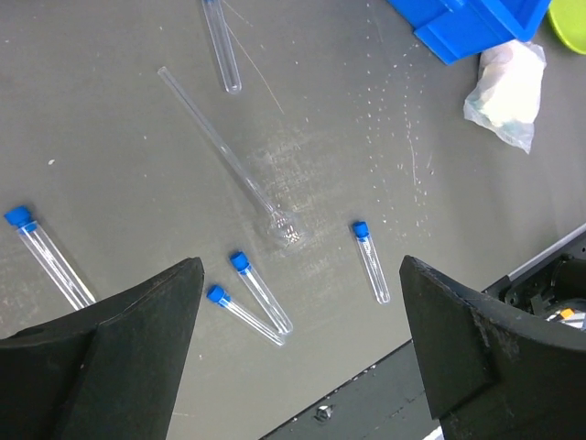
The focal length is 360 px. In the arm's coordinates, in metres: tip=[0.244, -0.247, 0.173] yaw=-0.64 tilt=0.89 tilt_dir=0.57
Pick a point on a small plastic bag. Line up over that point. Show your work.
Small plastic bag: at (504, 103)
Where the gripper would land: (225, 234)
Error right in the image ≈ 0.283 m
Error up in the image ≈ 0.129 m
Image right, in the arm's axes = (cos(yaw), sin(yaw)) = (cos(-0.64), sin(-0.64)) = (0.802, -0.597)
Image up, in the arm's axes = (-sin(yaw), cos(yaw)) = (0.597, 0.802)
Move = error right × image right + error up × image up = 0.283 × (0.802, -0.597) + 0.129 × (0.597, 0.802) = (0.304, -0.065) m
New position = tip + move = (0.244, -0.247) + (0.304, -0.065) = (0.548, -0.312) m
Length of the move = √(0.304² + (-0.065)²) = 0.311 m
Lined up to begin with (within 0.02 m)? 0.311 ≥ 0.02, so no
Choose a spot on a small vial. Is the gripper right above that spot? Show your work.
Small vial: at (361, 228)
Where the gripper would land: (225, 234)
Error right in the image ≈ 0.123 m
Error up in the image ≈ 0.002 m
Image right, in the arm's axes = (cos(yaw), sin(yaw)) = (cos(-0.64), sin(-0.64)) = (0.802, -0.597)
Image up, in the arm's axes = (-sin(yaw), cos(yaw)) = (0.597, 0.802)
Move = error right × image right + error up × image up = 0.123 × (0.802, -0.597) + 0.002 × (0.597, 0.802) = (0.100, -0.072) m
New position = tip + move = (0.244, -0.247) + (0.100, -0.072) = (0.344, -0.319) m
Length of the move = √(0.100² + (-0.072)²) = 0.123 m
Lined up (within 0.02 m)? 0.123 ≥ 0.02, so no
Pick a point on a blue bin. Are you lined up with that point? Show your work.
Blue bin: at (456, 27)
Where the gripper would land: (225, 234)
Error right in the image ≈ 0.192 m
Error up in the image ≈ 0.178 m
Image right, in the arm's axes = (cos(yaw), sin(yaw)) = (cos(-0.64), sin(-0.64)) = (0.802, -0.597)
Image up, in the arm's axes = (-sin(yaw), cos(yaw)) = (0.597, 0.802)
Move = error right × image right + error up × image up = 0.192 × (0.802, -0.597) + 0.178 × (0.597, 0.802) = (0.260, 0.028) m
New position = tip + move = (0.244, -0.247) + (0.260, 0.028) = (0.504, -0.219) m
Length of the move = √(0.260² + 0.028²) = 0.262 m
Lined up (within 0.02 m)? 0.262 ≥ 0.02, so no
